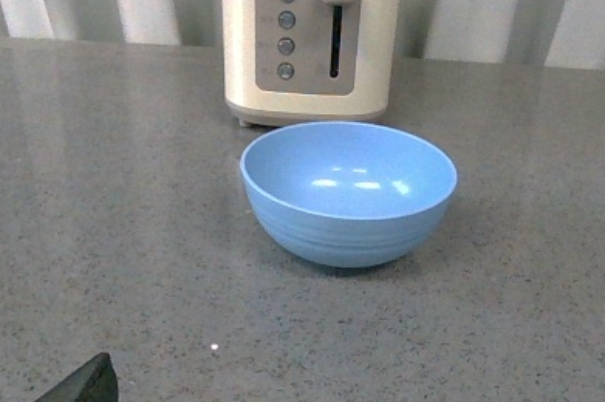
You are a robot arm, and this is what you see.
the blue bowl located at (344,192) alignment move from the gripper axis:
0.016 metres right; 0.120 metres down
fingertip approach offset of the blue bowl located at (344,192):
0.330 metres
